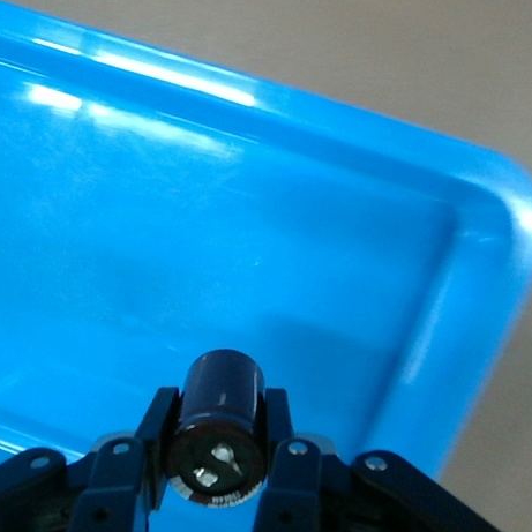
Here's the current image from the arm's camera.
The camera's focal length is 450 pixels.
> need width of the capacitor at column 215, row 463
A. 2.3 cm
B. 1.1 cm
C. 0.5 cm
A
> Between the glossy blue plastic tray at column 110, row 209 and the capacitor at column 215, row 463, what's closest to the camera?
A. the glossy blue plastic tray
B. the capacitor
B
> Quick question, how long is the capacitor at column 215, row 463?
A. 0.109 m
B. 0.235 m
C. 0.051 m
C
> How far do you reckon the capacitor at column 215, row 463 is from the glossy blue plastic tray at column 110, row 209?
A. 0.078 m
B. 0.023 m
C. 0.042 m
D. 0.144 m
D
